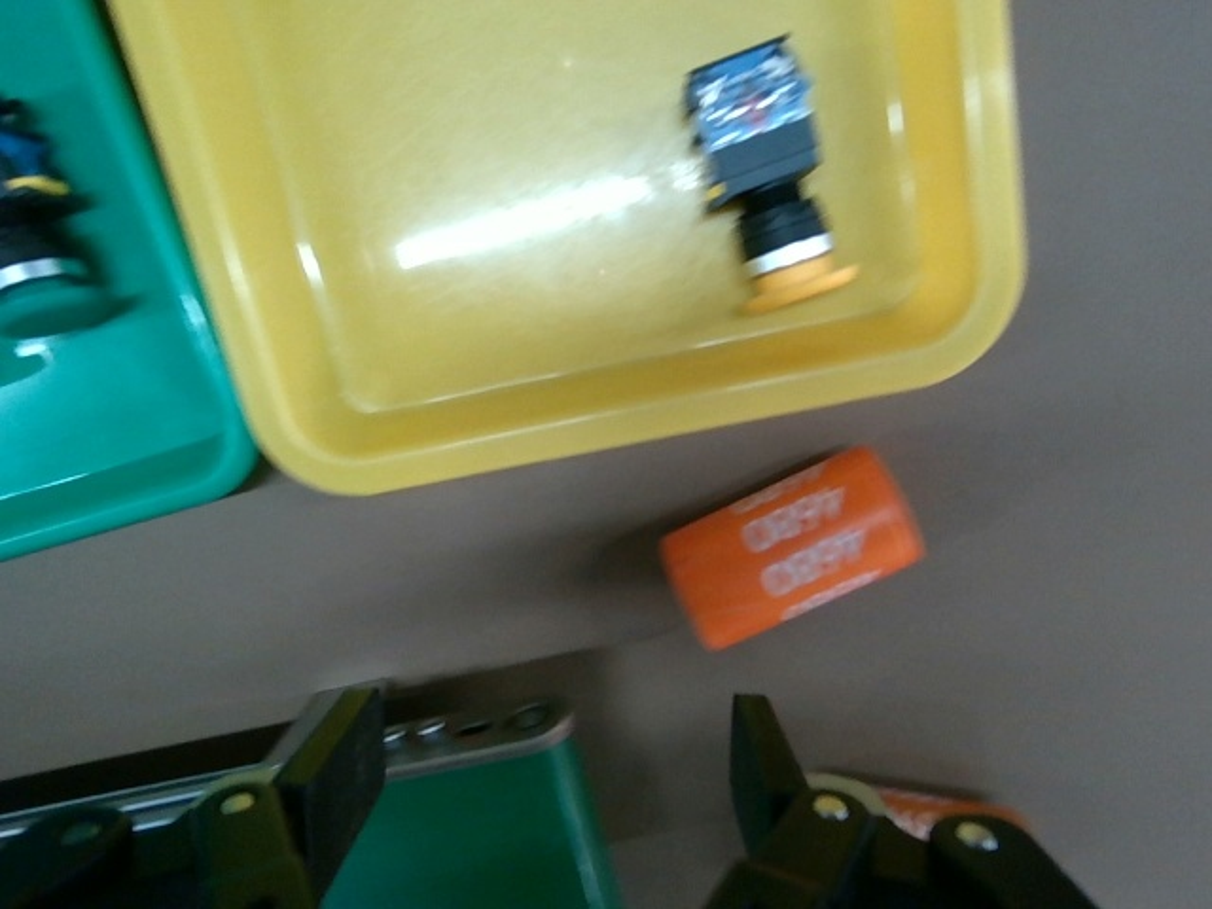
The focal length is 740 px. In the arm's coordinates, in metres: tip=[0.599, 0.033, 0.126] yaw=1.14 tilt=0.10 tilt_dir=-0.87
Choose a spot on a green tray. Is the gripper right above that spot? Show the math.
Green tray: pixel (124, 430)
Spot straight below the gripper: (593, 540)
Gap right in the image ≈ -0.184 m
Gap up in the image ≈ 0.048 m
Image right, in the arm's axes = (cos(yaw), sin(yaw)) = (cos(1.14), sin(1.14)) = (0.418, 0.909)
Image up, in the arm's axes = (-sin(yaw), cos(yaw)) = (-0.909, 0.418)
Move = gap right × image right + gap up × image up = -0.184 × (0.418, 0.909) + 0.048 × (-0.909, 0.418) = (-0.121, -0.147) m
Goal = tip + move = (0.599, 0.033) + (-0.121, -0.147) = (0.478, -0.114) m
Length of the move = √((-0.121)² + (-0.147)²) = 0.190 m
Lined up (within 0.02 m)? 0.190 ≥ 0.02, so no
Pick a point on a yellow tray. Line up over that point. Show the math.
Yellow tray: pixel (468, 273)
Spot straight below the gripper: (593, 540)
Gap right in the image ≈ -0.044 m
Gap up in the image ≈ 0.104 m
Image right, in the arm's axes = (cos(yaw), sin(yaw)) = (cos(1.14), sin(1.14)) = (0.418, 0.909)
Image up, in the arm's axes = (-sin(yaw), cos(yaw)) = (-0.909, 0.418)
Move = gap right × image right + gap up × image up = -0.044 × (0.418, 0.909) + 0.104 × (-0.909, 0.418) = (-0.113, 0.003) m
Goal = tip + move = (0.599, 0.033) + (-0.113, 0.003) = (0.486, 0.036) m
Length of the move = √((-0.113)² + 0.003²) = 0.113 m
Lined up before the move (within 0.02 m)? 0.113 ≥ 0.02, so no
